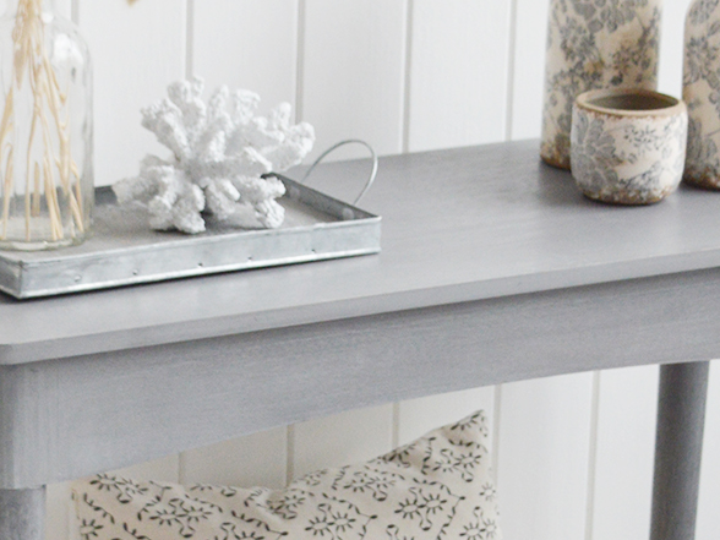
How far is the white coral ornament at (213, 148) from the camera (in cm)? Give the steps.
Endpoints: (114, 188), (284, 188)
Real size ~ 12.0 cm
Size in pixels = 284 - 114 = 170 px
Focal length ~ 2610 px
Distance = focal length * real size / size in pixels = 2610 * 12.0 / 170 = 184.2 cm
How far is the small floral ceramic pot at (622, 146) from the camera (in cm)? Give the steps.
Endpoints: (633, 87), (633, 205)
Real size ~ 9.1 cm
Size in pixels = 205 - 87 = 118 px
Distance = focal length * real size / size in pixels = 2610 * 9.1 / 118 = 201.3 cm
